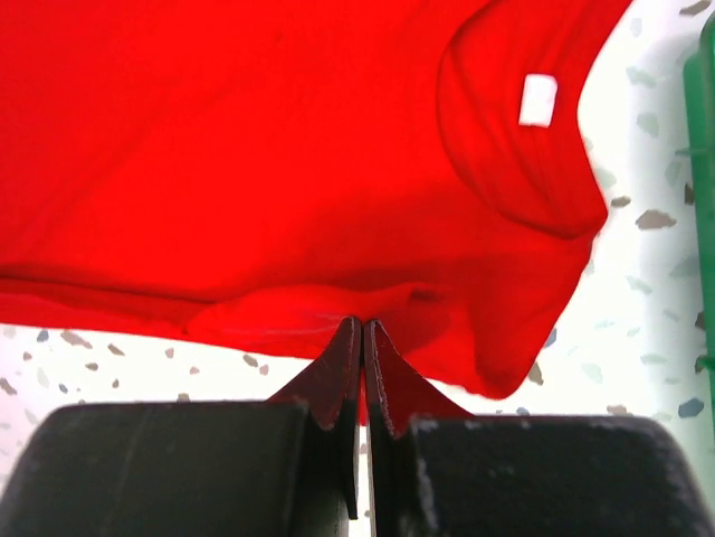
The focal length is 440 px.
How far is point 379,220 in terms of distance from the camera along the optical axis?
286 mm

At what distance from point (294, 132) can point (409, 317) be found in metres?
0.140

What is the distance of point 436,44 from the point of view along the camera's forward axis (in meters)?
0.256

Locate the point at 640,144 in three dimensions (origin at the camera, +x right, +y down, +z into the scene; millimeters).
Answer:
(157, -75, 249)

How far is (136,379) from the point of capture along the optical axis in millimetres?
361

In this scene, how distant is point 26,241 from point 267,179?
211 mm

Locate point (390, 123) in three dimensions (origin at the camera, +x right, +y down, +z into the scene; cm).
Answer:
(1.5, -9.4, 27.1)

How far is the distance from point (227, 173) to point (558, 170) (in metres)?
0.212

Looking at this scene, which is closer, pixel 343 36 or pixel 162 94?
pixel 343 36

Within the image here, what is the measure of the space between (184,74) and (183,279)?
141 mm

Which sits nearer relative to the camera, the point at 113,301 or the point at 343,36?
the point at 343,36

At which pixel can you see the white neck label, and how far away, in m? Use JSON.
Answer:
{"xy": [537, 99], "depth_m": 0.240}

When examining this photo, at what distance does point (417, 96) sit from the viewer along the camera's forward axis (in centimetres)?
26.5

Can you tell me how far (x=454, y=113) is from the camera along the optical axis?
0.263 metres

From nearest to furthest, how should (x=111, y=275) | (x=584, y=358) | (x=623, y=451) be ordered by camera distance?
(x=623, y=451) → (x=584, y=358) → (x=111, y=275)

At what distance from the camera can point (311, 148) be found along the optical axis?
0.283 meters

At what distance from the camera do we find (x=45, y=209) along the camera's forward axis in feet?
1.091

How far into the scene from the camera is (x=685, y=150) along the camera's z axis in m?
0.243
